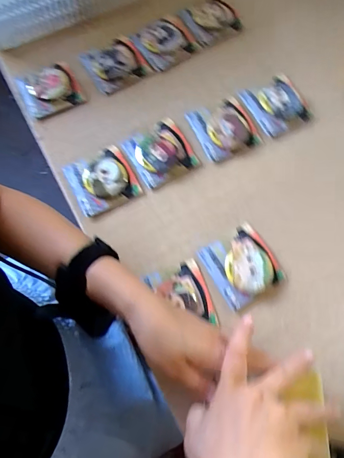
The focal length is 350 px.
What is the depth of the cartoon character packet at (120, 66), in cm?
54.6
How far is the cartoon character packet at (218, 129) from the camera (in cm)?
49.9
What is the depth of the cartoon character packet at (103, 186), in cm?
48.1
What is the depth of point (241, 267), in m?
0.430
